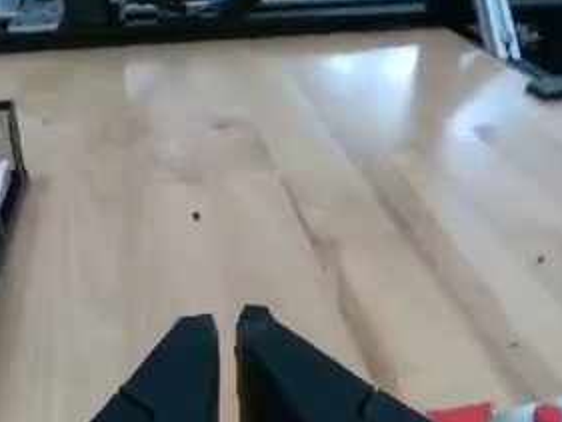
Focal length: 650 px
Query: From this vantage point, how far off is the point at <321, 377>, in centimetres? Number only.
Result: 8.1
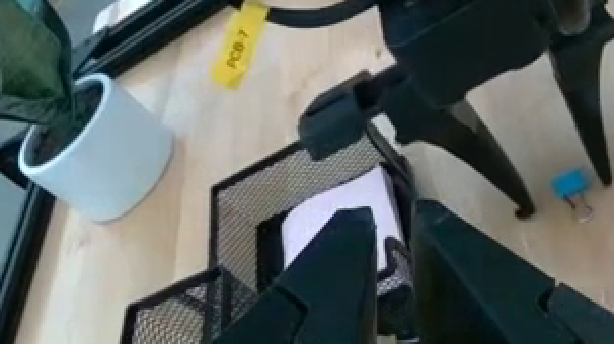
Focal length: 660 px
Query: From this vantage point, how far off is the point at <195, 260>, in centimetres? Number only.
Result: 45.0
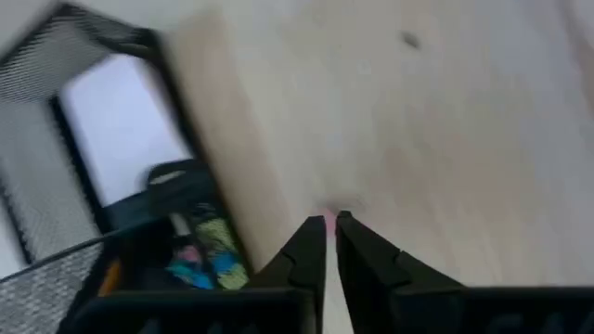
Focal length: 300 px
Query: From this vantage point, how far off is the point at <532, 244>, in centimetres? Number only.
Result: 13.4
